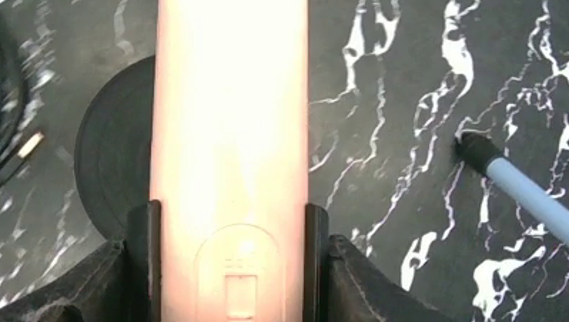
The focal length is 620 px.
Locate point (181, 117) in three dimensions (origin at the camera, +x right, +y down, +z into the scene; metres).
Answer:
(-0.020, -0.009, 0.122)

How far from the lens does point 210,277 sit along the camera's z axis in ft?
0.381

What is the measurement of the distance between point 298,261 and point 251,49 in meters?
0.043

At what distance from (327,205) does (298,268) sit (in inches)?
9.51

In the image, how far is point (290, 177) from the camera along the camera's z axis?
12.0 cm

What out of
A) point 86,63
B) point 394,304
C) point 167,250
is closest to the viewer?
point 394,304

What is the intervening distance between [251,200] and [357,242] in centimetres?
25.6

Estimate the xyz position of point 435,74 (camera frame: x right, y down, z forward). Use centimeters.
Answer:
(8.7, -5.0, 36.4)

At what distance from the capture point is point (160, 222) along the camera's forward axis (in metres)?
0.120

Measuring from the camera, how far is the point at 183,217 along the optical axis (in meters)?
0.118

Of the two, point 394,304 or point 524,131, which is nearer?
point 394,304

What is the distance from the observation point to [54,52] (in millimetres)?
322

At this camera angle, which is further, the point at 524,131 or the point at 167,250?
the point at 524,131

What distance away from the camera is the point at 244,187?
119 millimetres

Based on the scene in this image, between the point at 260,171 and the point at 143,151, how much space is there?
0.212 metres

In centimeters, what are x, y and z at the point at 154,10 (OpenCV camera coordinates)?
(-7.0, -8.0, 33.0)

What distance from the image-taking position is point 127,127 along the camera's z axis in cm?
31.9

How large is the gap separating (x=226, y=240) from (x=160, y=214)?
0.047 feet

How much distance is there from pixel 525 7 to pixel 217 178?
30.9 centimetres

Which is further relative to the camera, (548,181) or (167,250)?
(548,181)

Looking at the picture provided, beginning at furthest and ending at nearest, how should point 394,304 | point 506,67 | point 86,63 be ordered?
point 506,67, point 86,63, point 394,304

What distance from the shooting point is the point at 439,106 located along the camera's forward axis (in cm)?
36.7

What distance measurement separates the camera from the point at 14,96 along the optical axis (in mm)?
319
